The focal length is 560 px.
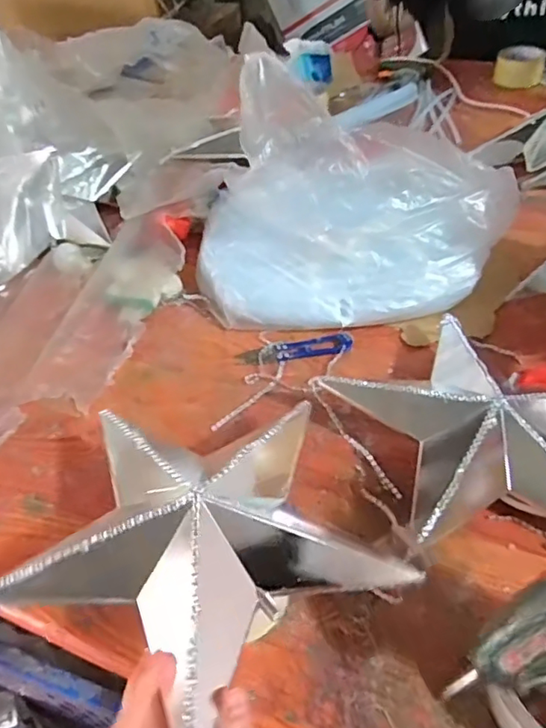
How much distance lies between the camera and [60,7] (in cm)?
146.1

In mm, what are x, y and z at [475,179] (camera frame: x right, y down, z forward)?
(219, -200, 610)

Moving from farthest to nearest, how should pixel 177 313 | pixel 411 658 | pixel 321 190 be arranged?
pixel 177 313 > pixel 321 190 > pixel 411 658

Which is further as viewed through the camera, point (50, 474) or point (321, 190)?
point (321, 190)

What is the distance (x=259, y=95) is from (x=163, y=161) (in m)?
0.204

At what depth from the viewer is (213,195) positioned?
746 millimetres

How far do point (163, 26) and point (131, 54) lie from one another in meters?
0.090

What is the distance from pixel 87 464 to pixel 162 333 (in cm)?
18.1

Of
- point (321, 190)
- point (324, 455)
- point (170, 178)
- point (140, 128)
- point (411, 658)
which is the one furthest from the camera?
point (140, 128)

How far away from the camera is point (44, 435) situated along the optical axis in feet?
1.731

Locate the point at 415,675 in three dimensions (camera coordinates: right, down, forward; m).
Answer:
(0.092, 0.200, 0.362)

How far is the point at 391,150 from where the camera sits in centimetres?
56.3

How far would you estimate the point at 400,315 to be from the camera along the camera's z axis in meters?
0.584

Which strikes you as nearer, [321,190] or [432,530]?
[432,530]

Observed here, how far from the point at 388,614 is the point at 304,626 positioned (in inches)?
2.32

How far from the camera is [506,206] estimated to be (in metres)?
0.636

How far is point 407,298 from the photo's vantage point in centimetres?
57.4

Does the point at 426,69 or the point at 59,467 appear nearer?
the point at 59,467

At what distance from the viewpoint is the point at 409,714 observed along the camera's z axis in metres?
0.345

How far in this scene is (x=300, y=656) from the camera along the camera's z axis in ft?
1.224

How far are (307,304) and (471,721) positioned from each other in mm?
381

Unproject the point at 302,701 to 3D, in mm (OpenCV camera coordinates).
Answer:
(18, 214, 354)

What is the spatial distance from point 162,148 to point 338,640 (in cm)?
66.1
